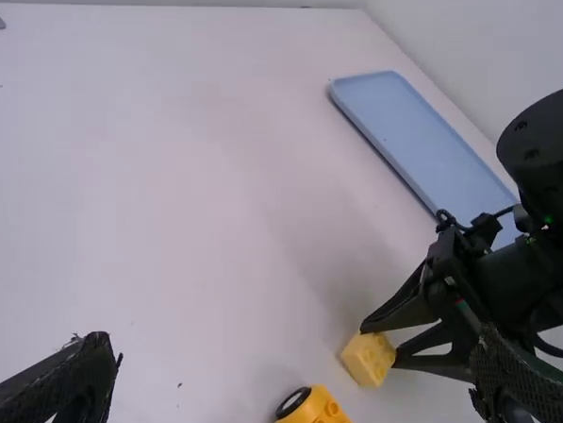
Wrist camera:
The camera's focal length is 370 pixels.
The distance from the camera to pixel 346,207 is 40.8 centimeters.
The distance from the camera to pixel 335,104 is 52.9 centimeters.
The distance from the camera to pixel 287,376 is 26.1 centimeters.
The distance from the camera to pixel 543,13 is 65.3 centimeters.
The distance from the camera to pixel 87,308 is 22.1 centimeters.
The distance from the camera to pixel 46,319 is 20.7 centimeters.
The depth of pixel 71,287 is 22.3 centimeters.
The vector from pixel 287,376 to pixel 46,319 has a length of 15.7 centimeters.
